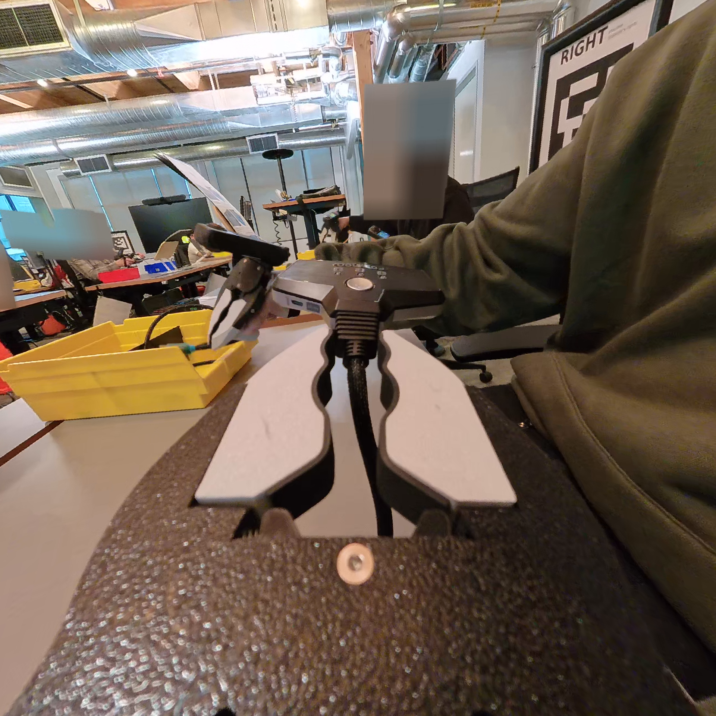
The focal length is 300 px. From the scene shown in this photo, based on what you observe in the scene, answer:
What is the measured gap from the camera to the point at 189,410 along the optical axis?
0.440 meters

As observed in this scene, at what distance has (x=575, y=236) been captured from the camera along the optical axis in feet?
1.001

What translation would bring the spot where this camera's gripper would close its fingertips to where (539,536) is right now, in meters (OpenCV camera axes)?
(0.035, 0.044, -0.087)

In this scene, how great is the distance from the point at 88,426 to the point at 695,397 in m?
0.662

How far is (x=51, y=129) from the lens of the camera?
4516 mm

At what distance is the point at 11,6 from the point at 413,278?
15.001ft

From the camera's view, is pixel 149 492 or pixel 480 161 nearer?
pixel 149 492

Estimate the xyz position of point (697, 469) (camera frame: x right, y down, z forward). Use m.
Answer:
(0.201, 0.066, 0.177)

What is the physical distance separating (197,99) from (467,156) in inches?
159.50

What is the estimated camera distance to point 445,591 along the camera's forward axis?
46 millimetres

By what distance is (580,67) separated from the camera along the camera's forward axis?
1.864 feet

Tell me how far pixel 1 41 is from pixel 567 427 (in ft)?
15.498

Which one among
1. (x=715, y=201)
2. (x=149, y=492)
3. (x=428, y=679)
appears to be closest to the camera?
(x=428, y=679)

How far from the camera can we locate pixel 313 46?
2.950 meters

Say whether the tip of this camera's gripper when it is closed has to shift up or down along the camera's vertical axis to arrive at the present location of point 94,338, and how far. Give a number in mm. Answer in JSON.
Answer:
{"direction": "up", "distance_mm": 27}

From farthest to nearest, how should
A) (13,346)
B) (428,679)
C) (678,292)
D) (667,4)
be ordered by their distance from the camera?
(13,346) → (667,4) → (678,292) → (428,679)

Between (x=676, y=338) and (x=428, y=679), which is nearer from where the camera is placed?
(x=428, y=679)

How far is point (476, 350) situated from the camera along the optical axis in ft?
1.750

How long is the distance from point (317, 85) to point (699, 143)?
19.207 ft

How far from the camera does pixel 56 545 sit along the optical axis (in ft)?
0.837

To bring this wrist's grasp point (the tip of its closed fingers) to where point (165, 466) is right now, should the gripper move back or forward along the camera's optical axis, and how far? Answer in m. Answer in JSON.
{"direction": "back", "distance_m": 0.074}

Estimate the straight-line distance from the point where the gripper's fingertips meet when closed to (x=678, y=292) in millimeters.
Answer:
277

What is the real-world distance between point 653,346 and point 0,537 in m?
0.589

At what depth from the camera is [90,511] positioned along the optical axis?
284 millimetres

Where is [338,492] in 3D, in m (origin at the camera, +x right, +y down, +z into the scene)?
(-0.017, 0.120, 0.268)

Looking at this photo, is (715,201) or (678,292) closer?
(715,201)

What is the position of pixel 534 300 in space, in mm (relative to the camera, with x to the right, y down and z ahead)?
(227, -74, 387)
